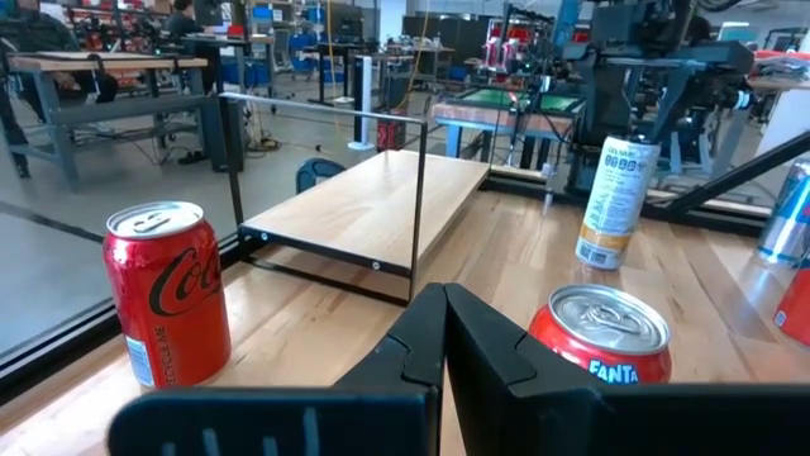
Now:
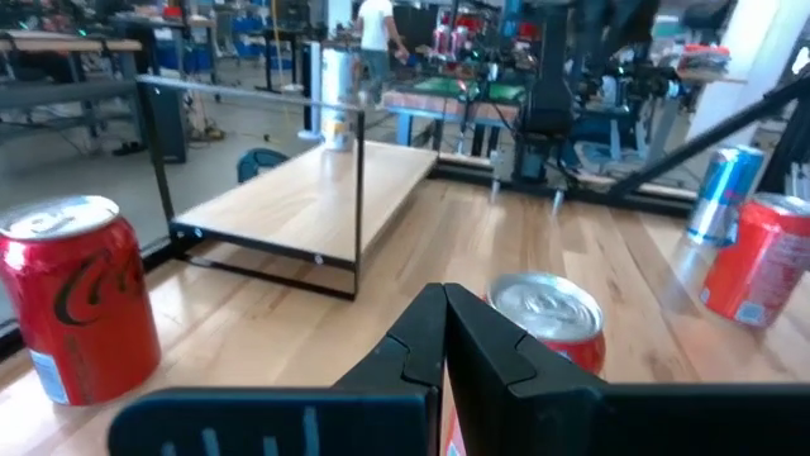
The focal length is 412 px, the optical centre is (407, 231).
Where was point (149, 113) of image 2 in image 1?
[227, 126]
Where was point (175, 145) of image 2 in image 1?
[234, 154]
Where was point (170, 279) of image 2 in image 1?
[237, 280]
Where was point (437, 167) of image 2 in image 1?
[488, 179]
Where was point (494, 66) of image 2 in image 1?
[546, 78]
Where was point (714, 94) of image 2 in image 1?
[791, 104]
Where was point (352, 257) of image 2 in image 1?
[408, 265]
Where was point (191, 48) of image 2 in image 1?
[251, 64]
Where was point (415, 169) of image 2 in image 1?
[467, 180]
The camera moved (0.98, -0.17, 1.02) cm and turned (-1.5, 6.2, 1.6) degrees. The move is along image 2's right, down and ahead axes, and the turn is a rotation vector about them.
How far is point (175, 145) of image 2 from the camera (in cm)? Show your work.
Same point in image 1: (234, 154)
Lens distortion: small
Corrected for the turn = (234, 154) rotated by (1.5, -6.2, -1.6) degrees = (175, 144)
Parallax in y = 144 - 145 = -1 px, too small to triangulate
Depth by eye ~ 321.5 cm
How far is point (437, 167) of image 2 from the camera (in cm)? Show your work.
Same point in image 1: (488, 179)
Lens distortion: small
Corrected for the turn = (488, 179) rotated by (1.5, -6.2, -1.6) degrees = (441, 167)
Parallax in x = 441 - 437 = 4 px, too small to triangulate
Depth by eye ~ 75.4 cm
